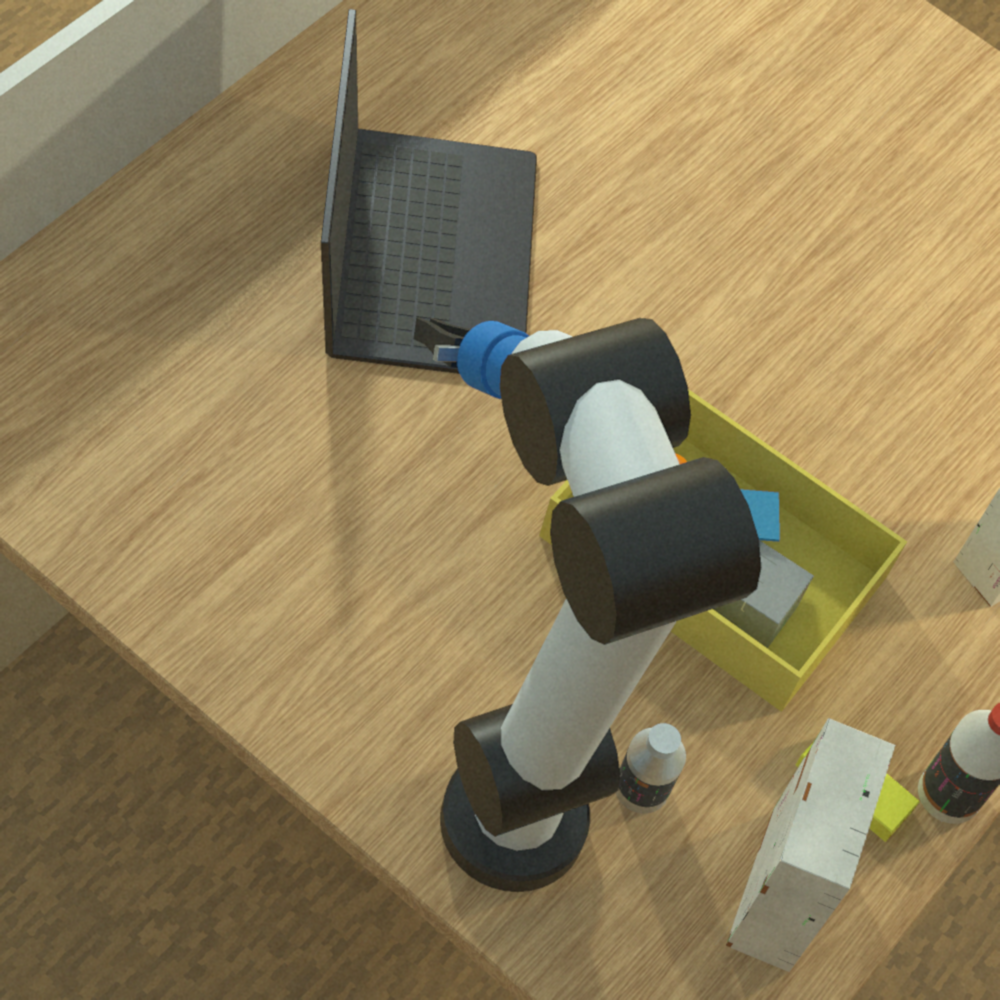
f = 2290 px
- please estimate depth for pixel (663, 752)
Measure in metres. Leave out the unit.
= 2.08
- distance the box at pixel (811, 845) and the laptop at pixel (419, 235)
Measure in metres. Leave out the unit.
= 0.86
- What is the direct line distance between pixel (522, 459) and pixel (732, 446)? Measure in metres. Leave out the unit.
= 0.59
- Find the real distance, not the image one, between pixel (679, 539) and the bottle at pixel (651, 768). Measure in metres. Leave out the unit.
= 0.57
